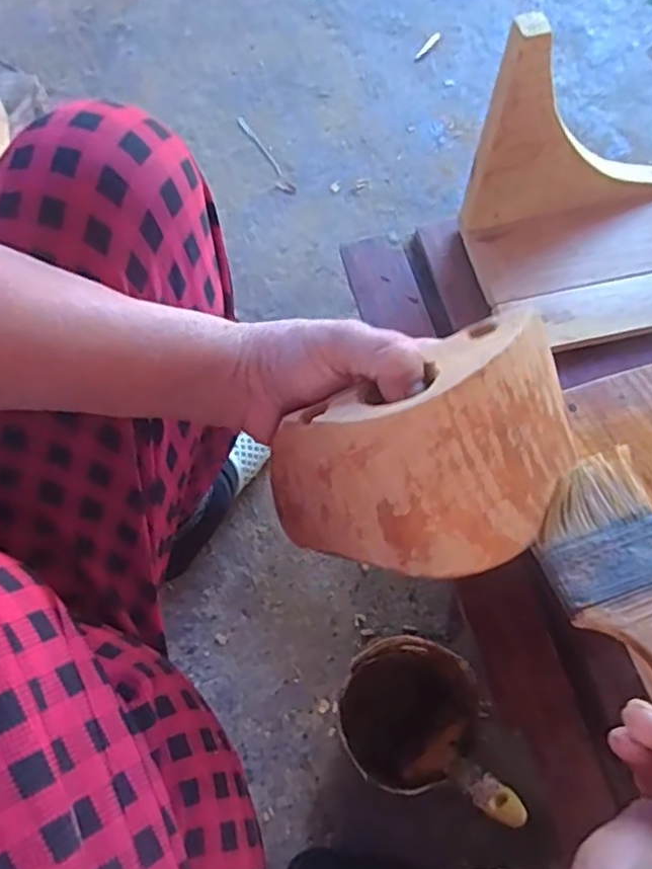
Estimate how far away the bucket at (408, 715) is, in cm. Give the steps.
Endpoints: (408, 634), (408, 796)
Real size ≈ 14.3 cm
Apparent size = 796 - 634 = 162 px
Focal length ≈ 680 px
Depth = focal length · real size / apparent size = 680 · 14.3 / 162 = 60.0 cm
